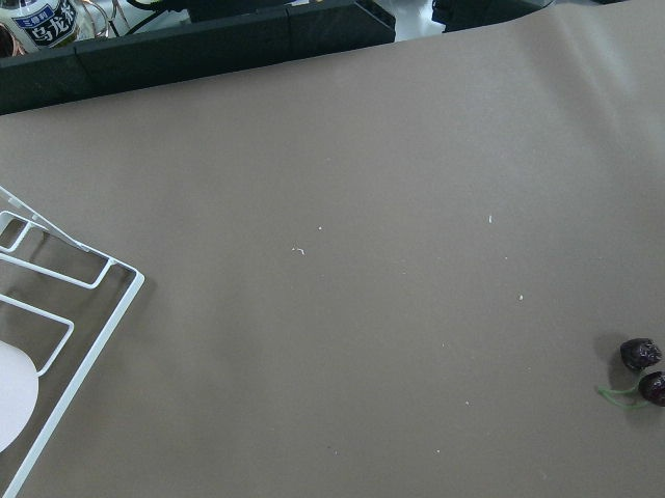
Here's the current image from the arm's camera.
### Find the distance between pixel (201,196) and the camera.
Somewhere near 0.413 metres.

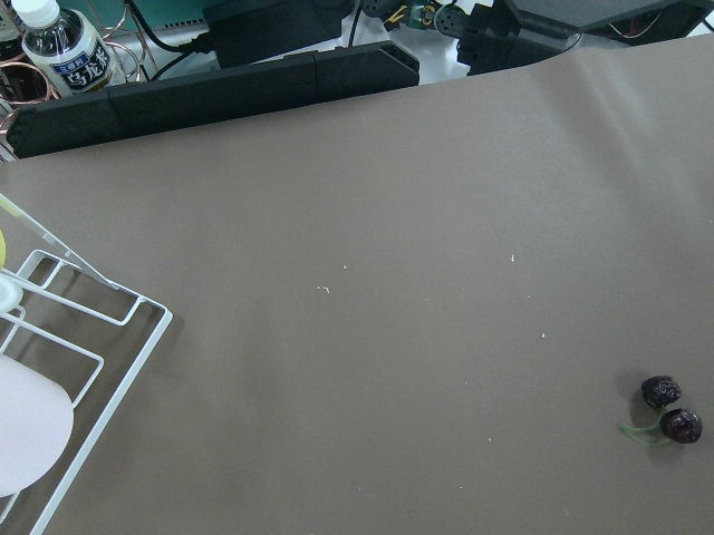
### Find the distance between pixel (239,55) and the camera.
Somewhere near 0.633 metres.

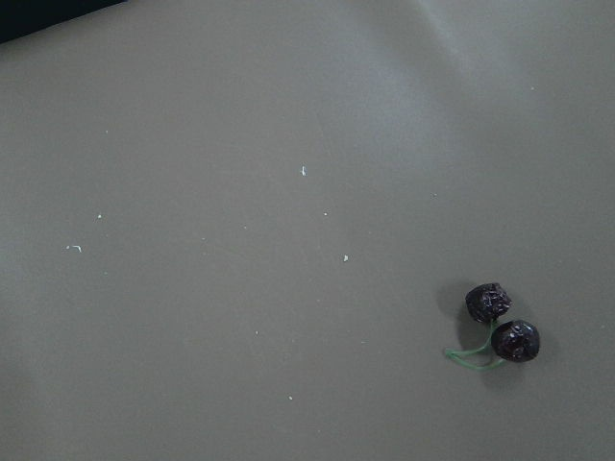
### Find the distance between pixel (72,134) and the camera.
Somewhere near 0.330 metres.

